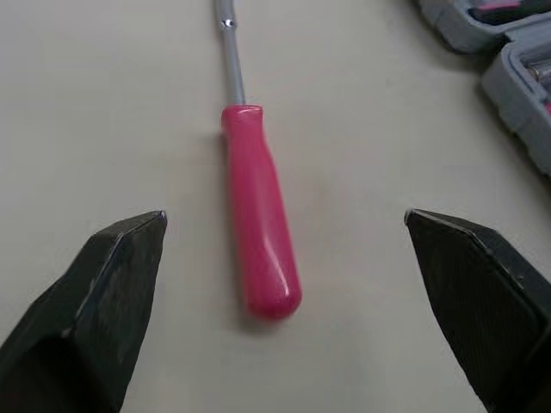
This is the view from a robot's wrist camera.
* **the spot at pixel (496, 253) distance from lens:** 6 cm
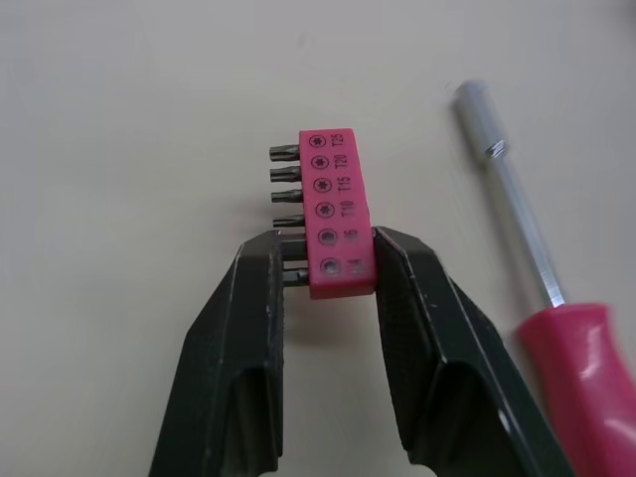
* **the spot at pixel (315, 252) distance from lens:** 9 cm
